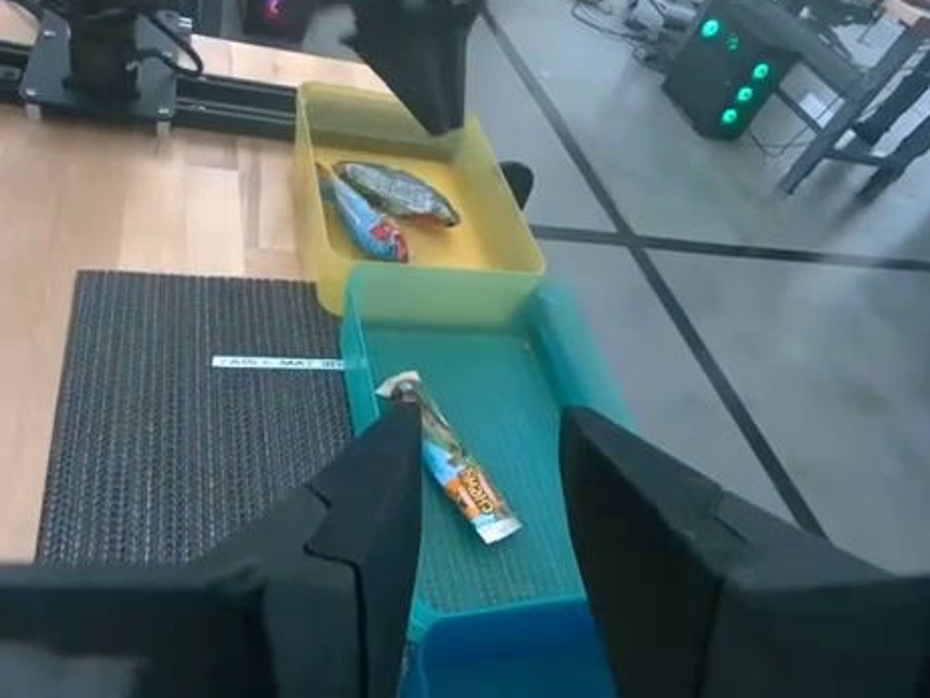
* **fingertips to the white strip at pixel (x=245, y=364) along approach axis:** 335 millimeters
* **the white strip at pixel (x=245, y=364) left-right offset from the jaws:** 146 millimeters to the left
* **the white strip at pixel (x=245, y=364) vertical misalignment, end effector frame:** 130 millimeters down
